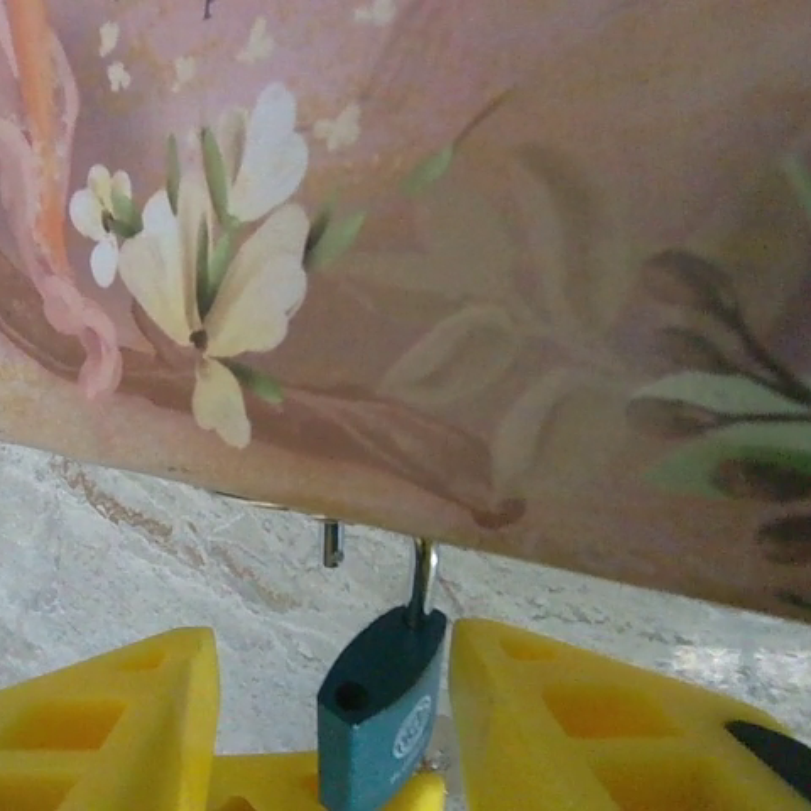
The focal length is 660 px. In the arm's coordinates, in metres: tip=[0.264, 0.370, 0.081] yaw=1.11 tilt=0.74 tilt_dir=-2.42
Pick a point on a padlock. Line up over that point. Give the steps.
Padlock: pixel (379, 717)
Going straight down, the gripper lands at: (338, 653)
Offset right in the image ≈ 0.008 m
Offset up in the image ≈ -0.006 m
Image right, in the arm's axes = (cos(yaw), sin(yaw)) = (cos(1.11), sin(1.11)) = (0.445, 0.896)
Image up, in the arm's axes = (-sin(yaw), cos(yaw)) = (-0.896, 0.445)
Move = offset right × image right + offset up × image up = 0.008 × (0.445, 0.896) + (-0.006) × (-0.896, 0.445) = (0.009, 0.004) m
Target = tip + move = (0.264, 0.370) + (0.009, 0.004) = (0.273, 0.374) m
Length of the move = √(0.009² + 0.004²) = 0.010 m
Lined up before the move (within 0.02 m)? 0.010 < 0.02, so yes
